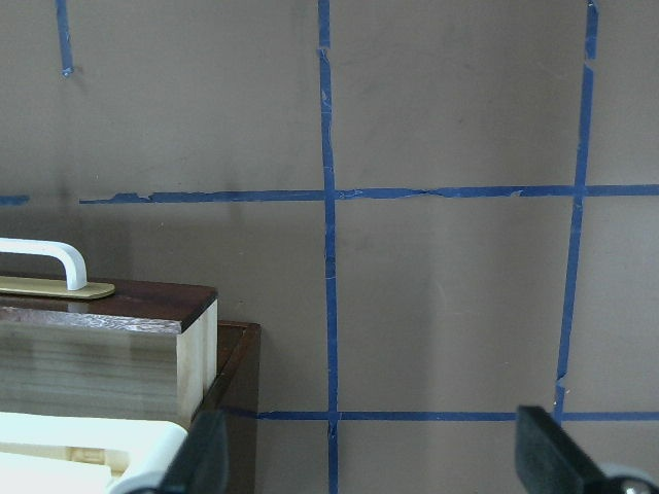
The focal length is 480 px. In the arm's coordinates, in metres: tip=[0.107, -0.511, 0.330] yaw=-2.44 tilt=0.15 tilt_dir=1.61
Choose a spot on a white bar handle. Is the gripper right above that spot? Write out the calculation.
White bar handle: pixel (60, 251)
Where the gripper would land: (376, 232)
Gap right in the image ≈ -0.239 m
Gap up in the image ≈ 0.015 m, after correcting for the viewing angle (in raw pixels, the point is below the landing spot)
Image right, in the arm's axes = (cos(yaw), sin(yaw)) = (cos(-2.44), sin(-2.44)) = (-0.764, -0.645)
Image up, in the arm's axes = (-sin(yaw), cos(yaw)) = (0.645, -0.764)
Move = gap right × image right + gap up × image up = -0.239 × (-0.764, -0.645) + 0.015 × (0.645, -0.764) = (0.192, 0.143) m
Target = tip + move = (0.107, -0.511) + (0.192, 0.143) = (0.299, -0.368) m
Distance to move = √(0.192² + 0.143²) = 0.239 m
Lined up (within 0.02 m)? 0.239 ≥ 0.02, so no
